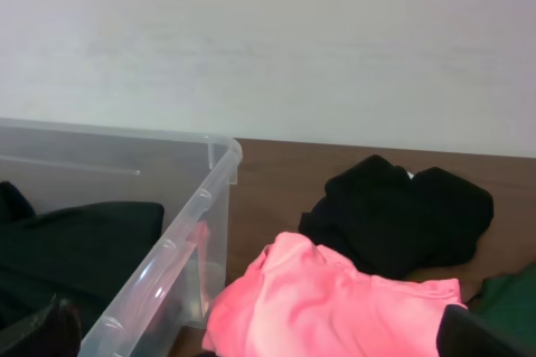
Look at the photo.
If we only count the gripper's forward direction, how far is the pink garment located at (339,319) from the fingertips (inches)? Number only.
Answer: 4.5
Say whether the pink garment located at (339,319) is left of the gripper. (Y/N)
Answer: N
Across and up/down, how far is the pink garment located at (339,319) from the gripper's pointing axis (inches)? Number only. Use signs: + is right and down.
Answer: 2.1, 4.0
